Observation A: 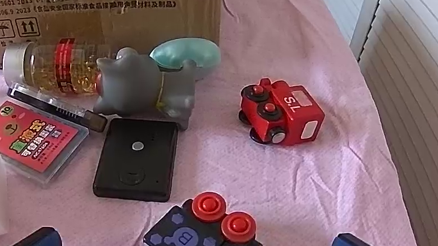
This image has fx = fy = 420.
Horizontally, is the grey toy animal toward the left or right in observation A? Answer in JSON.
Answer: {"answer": "left"}
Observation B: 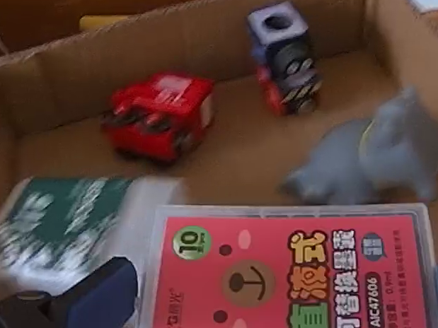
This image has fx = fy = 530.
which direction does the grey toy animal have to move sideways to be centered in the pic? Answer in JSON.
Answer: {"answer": "left"}
